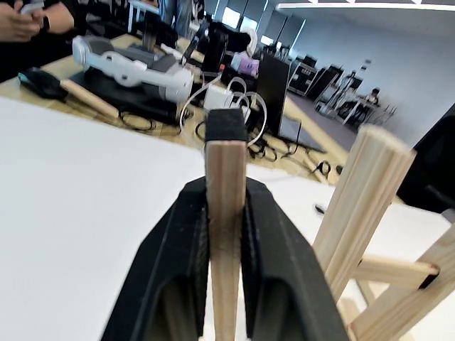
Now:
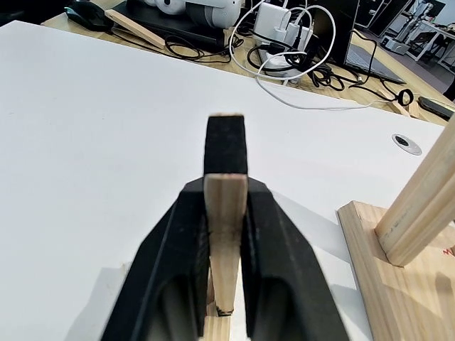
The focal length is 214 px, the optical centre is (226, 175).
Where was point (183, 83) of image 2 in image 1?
[131, 156]
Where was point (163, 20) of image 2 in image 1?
[119, 91]
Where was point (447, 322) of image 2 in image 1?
out of view
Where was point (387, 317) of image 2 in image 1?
out of view
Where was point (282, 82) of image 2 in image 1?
hidden
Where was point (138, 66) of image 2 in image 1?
[87, 138]
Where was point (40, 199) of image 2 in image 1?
out of view
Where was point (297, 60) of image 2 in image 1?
hidden
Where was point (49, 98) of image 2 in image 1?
out of view
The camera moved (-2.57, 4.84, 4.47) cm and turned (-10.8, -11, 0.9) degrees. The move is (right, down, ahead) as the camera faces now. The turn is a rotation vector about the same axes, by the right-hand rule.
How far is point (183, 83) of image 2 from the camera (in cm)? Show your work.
Same point in image 1: (131, 156)
Lens distortion: small
Corrected for the turn = (131, 156) rotated by (10.8, 11, -0.9) degrees = (174, 118)
Parallax in y = 118 - 83 = 35 px
Pixels from centre = 118 - 175 = -57 px
Depth = (focal length × move down - pixels from centre × move ahead) / parallax = (214 × 4.84 - (-57) × 4.47) / 35 = (1035.76 - (-254.79)) / 35 = 1290.55 / 35 = 36.9 cm
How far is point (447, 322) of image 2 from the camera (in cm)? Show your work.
Same point in image 1: out of view, so can't triangulate
Depth ≈ 17.3 cm
